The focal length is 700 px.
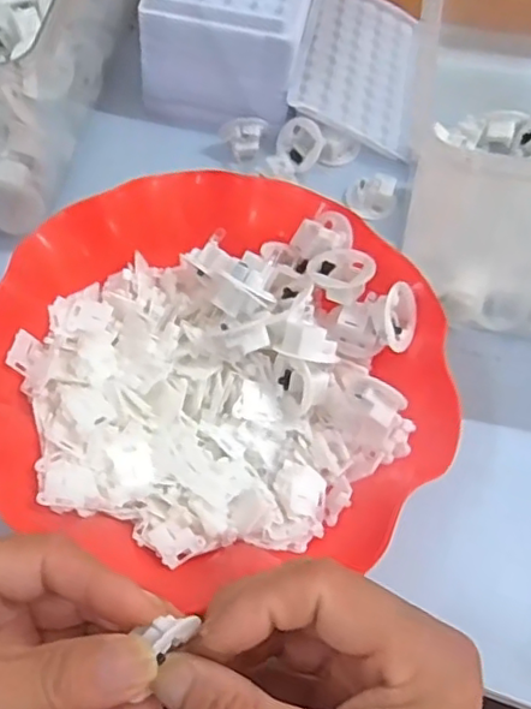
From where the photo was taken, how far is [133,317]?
362 mm

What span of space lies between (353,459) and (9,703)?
0.673ft

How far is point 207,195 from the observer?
0.387 meters

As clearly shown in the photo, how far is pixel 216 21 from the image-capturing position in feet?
1.437

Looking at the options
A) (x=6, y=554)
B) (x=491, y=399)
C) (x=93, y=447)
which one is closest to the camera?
(x=6, y=554)

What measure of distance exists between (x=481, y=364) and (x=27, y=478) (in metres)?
0.265

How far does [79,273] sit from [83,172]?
13.0 centimetres

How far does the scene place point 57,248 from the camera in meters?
0.369

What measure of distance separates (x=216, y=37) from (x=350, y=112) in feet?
0.327

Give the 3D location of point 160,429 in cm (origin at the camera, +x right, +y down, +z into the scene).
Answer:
(-5.3, 3.8, 34.8)

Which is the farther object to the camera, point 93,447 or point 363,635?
point 93,447

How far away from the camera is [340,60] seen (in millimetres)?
501

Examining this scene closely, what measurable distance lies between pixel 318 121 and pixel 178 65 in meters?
0.097

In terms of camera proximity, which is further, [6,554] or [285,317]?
[285,317]

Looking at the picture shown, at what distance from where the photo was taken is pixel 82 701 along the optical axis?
19.0cm

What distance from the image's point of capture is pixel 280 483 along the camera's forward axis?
1.066 feet

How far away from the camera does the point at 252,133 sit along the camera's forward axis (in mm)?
474

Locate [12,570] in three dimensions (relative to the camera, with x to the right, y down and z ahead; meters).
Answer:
(-0.083, 0.070, 0.215)

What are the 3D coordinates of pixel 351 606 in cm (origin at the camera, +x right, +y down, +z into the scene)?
(2.5, 7.3, 20.0)

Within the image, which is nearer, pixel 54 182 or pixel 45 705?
pixel 45 705

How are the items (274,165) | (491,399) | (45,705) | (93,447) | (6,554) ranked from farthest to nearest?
(274,165) → (491,399) → (93,447) → (6,554) → (45,705)

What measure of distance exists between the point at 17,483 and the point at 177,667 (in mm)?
123

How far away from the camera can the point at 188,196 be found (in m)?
0.386
